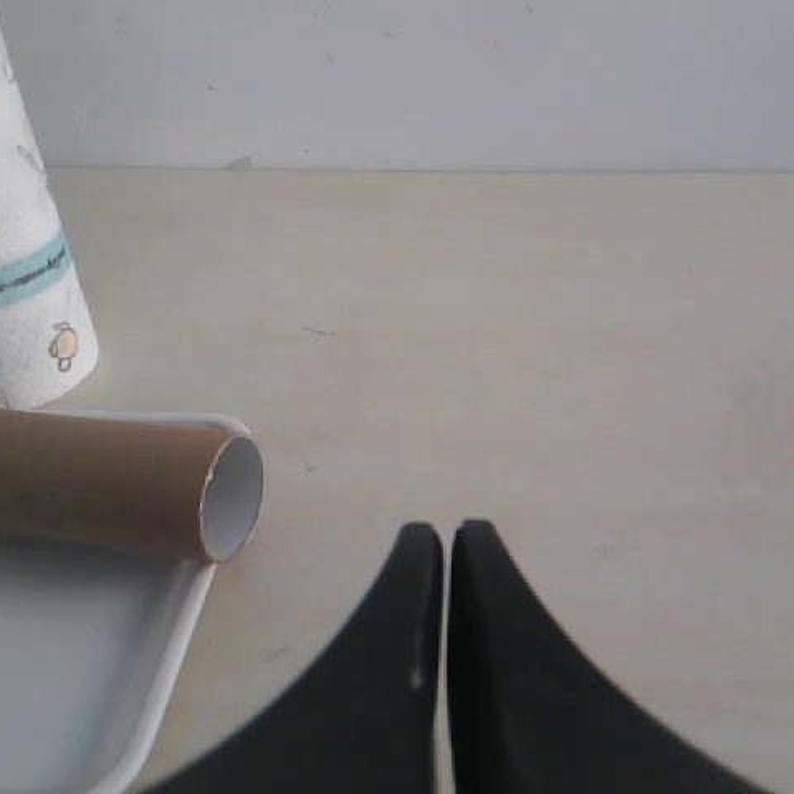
Prompt: What three-part shift, in the hand's frame, reaches the tray @ (x=43, y=677)?
[1] 146 millimeters to the left, 138 millimeters up, 140 millimeters forward [2] 146 millimeters to the left, 138 millimeters down, 140 millimeters forward [3] 146 millimeters to the right, 138 millimeters down, 140 millimeters forward [4] 146 millimeters to the right, 138 millimeters up, 140 millimeters forward
Response: 2

Prompt: Relative to my fingertips, how far to the side is the empty cardboard tube @ (x=66, y=478)?
[1] 142 millimeters to the right [2] 142 millimeters to the left
Response: 2

Prompt: how far ahead of the gripper tips is the empty cardboard tube @ (x=66, y=478) along its axis
[1] 82 millimeters [2] 172 millimeters [3] 362 millimeters [4] 39 millimeters
Response: 2

